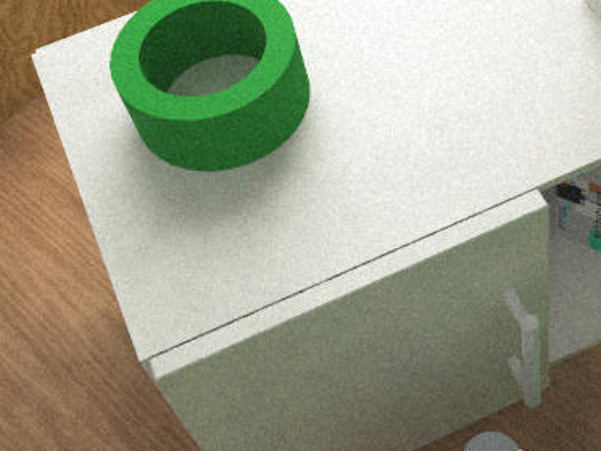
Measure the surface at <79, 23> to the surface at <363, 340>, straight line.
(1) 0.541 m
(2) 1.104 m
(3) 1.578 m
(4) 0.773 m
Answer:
1
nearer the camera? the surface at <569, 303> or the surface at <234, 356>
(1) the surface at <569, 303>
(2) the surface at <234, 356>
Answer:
2
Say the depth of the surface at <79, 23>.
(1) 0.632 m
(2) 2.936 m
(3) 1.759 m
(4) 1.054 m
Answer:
4
